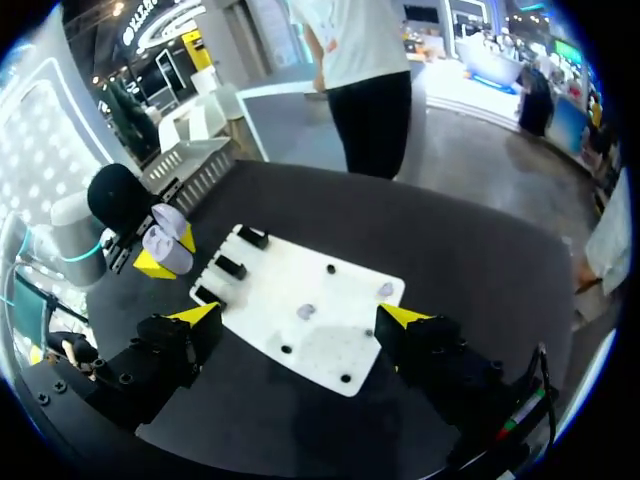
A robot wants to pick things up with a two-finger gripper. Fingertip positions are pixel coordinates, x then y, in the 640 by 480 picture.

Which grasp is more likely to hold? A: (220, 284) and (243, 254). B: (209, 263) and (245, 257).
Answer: A

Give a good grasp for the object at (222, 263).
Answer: [[227, 281], [240, 259]]

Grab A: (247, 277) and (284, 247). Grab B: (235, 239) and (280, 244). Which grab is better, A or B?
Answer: B

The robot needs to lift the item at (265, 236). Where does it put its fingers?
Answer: [[249, 251], [262, 232]]

